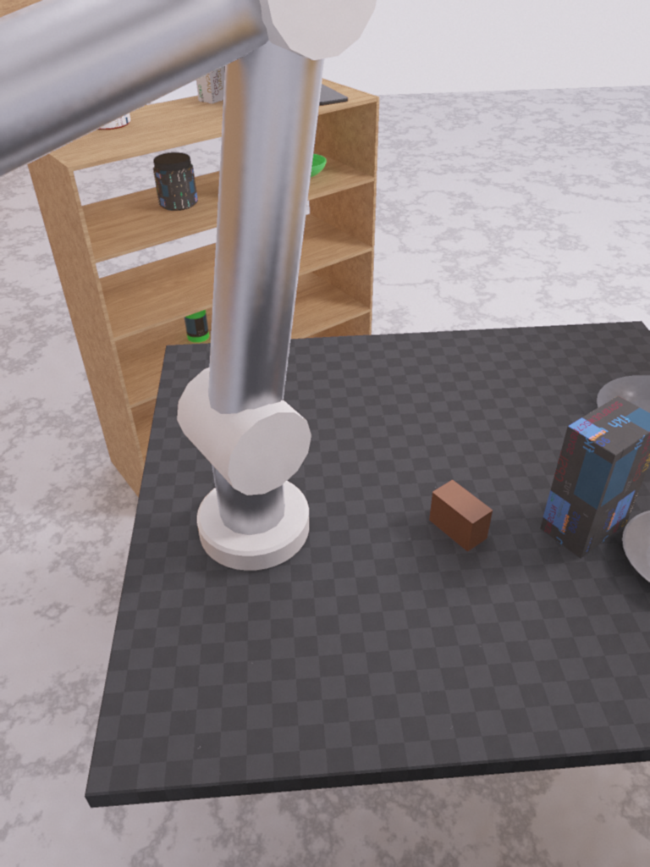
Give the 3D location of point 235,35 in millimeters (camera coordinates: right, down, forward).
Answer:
(-66, -296, 523)

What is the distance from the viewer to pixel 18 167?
480 millimetres

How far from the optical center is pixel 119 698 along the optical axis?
0.737 meters

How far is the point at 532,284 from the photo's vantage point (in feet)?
8.903

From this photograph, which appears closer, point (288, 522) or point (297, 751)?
point (297, 751)

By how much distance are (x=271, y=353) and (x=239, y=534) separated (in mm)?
258

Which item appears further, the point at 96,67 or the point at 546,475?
the point at 546,475

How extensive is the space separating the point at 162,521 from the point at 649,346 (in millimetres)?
885

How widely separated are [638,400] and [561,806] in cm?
73.0

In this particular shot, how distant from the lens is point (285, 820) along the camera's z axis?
1.233 metres

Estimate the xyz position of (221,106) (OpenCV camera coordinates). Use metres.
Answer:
(-0.222, -0.702, 1.506)

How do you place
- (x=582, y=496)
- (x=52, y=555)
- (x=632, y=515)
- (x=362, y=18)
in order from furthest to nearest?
(x=52, y=555) > (x=632, y=515) > (x=582, y=496) > (x=362, y=18)

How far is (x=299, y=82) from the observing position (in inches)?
22.79

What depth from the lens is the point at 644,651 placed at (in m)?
0.771

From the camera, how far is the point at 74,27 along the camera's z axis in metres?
0.455

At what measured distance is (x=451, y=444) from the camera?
1.041 metres

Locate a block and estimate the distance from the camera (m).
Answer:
(460,515), 0.863 m

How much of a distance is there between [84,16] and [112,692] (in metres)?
0.619
